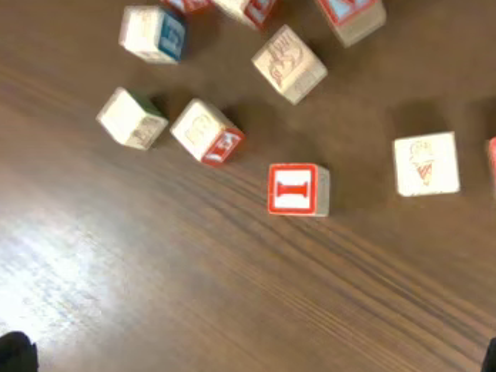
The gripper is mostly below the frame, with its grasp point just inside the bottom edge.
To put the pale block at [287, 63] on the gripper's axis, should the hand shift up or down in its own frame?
up
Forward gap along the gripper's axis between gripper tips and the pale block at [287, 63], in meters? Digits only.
0.219
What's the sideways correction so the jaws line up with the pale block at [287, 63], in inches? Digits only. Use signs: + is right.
0.7
